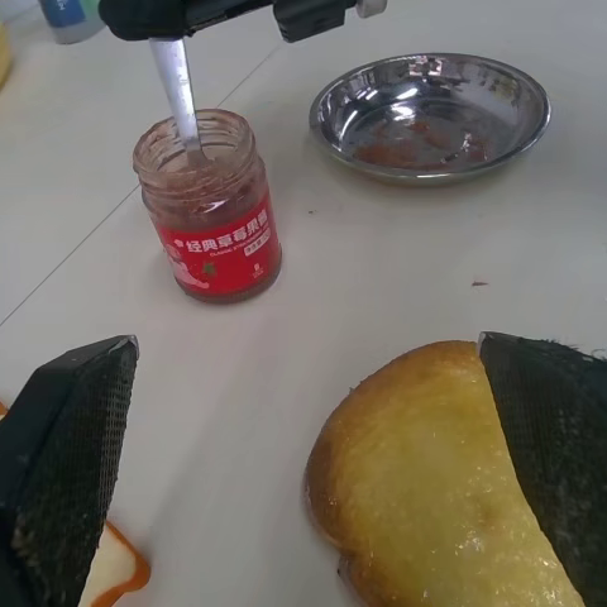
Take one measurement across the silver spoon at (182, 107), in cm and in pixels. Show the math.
Actual span ≈ 5.2 cm
Endpoints: (166, 40), (197, 163)
Span in pixels = √((197 − 166)² + (163 − 40)²) = 127 px
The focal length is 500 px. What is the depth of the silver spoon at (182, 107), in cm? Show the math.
Depth = focal length × actual span ÷ span in pixels = 500 × 5.2 ÷ 127 = 20.5 cm
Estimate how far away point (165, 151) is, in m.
0.214
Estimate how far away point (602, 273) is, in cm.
22.9
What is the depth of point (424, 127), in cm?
32.1
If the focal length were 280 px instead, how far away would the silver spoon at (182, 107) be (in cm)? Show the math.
Depth = focal length × actual span ÷ span in pixels = 280 × 5.2 ÷ 127 = 11.5 cm
